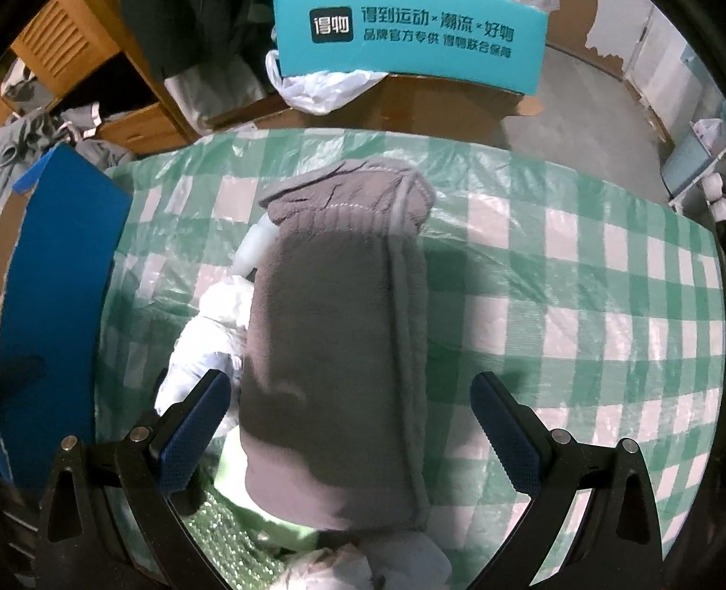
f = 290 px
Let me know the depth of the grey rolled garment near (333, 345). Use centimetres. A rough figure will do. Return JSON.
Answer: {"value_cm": 13}
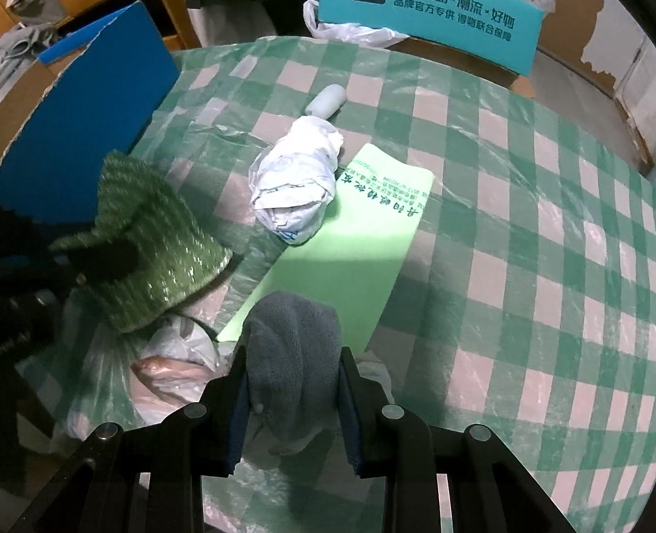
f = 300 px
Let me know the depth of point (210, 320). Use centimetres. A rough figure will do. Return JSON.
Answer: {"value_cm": 17}
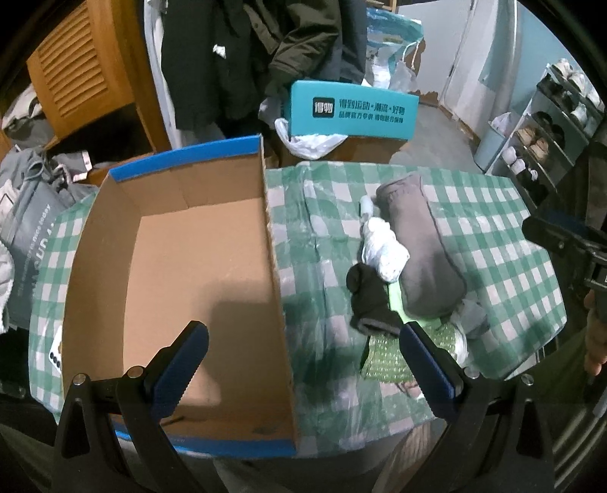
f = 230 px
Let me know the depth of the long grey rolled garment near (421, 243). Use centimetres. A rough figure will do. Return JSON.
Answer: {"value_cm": 28}
